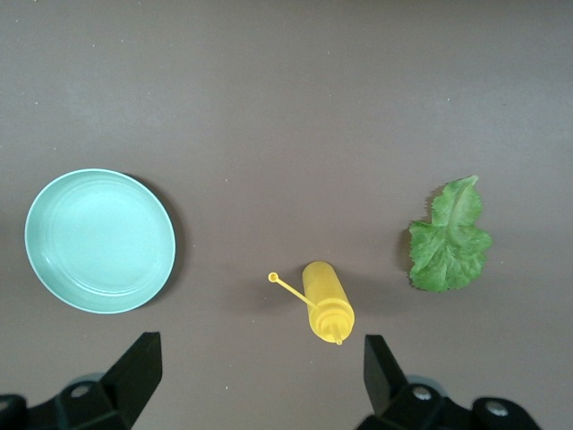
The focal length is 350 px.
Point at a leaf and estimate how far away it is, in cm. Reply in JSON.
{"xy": [448, 246], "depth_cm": 47.8}
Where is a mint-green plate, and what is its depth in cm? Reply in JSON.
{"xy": [100, 237], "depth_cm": 47.7}
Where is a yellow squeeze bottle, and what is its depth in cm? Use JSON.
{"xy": [331, 313], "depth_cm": 35.1}
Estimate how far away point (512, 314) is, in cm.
51.2
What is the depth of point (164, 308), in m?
0.501
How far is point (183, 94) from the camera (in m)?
0.452
